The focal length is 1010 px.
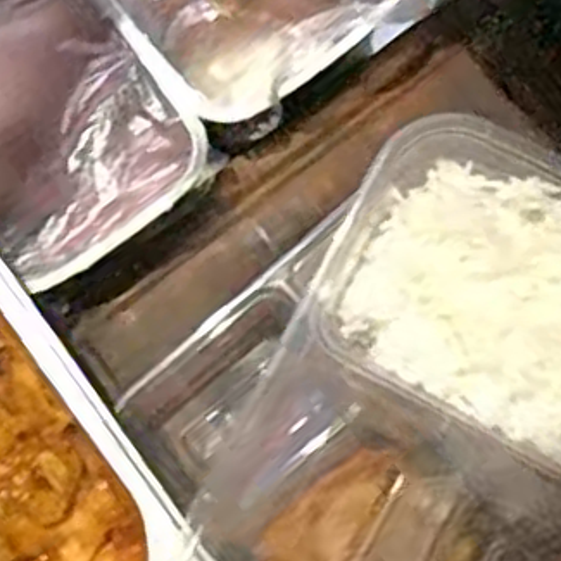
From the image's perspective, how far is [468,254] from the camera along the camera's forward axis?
1.193 ft

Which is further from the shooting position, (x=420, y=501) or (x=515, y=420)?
(x=420, y=501)

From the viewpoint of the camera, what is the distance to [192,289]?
20.24 inches

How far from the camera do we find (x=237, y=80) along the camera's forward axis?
0.502 meters

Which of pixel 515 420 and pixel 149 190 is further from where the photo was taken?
pixel 149 190

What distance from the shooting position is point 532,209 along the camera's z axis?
1.189 ft

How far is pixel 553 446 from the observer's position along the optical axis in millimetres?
353

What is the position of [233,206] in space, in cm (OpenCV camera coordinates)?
(-2.4, -3.9, 52.3)

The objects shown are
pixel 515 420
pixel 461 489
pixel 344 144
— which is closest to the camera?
pixel 515 420

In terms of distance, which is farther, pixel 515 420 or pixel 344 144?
pixel 344 144

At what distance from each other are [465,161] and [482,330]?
64mm

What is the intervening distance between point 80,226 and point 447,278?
0.203 meters

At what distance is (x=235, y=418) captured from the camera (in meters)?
0.494

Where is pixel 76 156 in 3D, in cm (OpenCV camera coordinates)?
(-10.0, -6.1, 49.6)

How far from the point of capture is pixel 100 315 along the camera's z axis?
513 mm

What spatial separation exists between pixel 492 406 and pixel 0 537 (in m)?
0.255

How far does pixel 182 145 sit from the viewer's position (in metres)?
0.496

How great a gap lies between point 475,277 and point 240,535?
0.627ft

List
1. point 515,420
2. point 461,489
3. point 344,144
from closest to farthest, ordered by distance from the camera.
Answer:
1. point 515,420
2. point 461,489
3. point 344,144

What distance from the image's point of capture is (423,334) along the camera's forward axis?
1.190 ft

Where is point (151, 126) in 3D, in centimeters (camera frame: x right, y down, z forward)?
(-6.4, -7.6, 49.6)

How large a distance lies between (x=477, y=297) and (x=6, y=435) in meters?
0.264

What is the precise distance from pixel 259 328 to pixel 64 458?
115 millimetres
